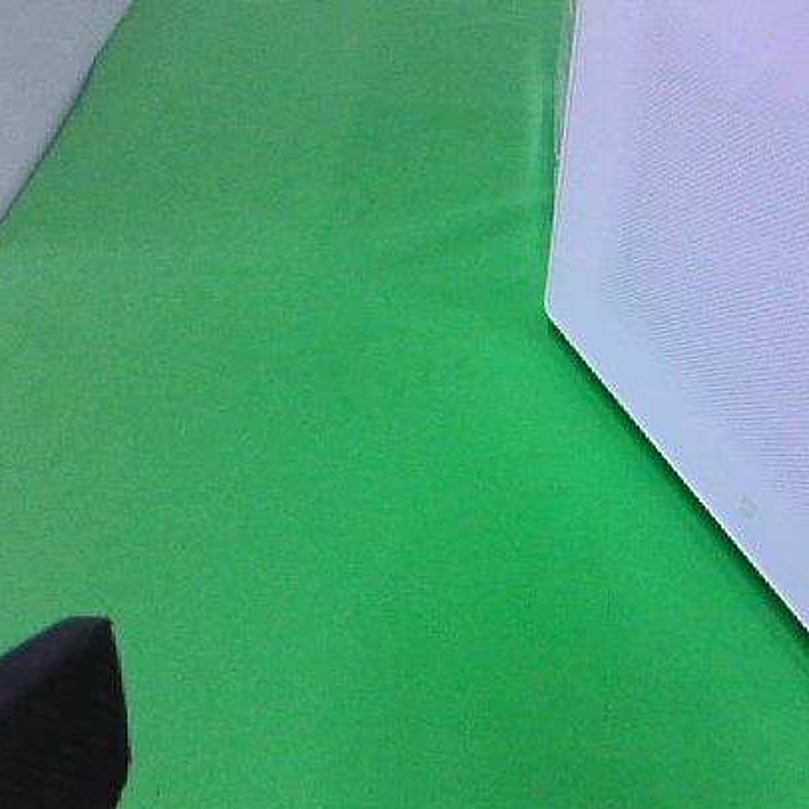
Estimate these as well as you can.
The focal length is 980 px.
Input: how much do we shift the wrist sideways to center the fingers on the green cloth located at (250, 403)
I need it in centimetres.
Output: left by 12.3cm
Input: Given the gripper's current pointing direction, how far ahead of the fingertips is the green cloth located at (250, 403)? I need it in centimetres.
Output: 34.2cm
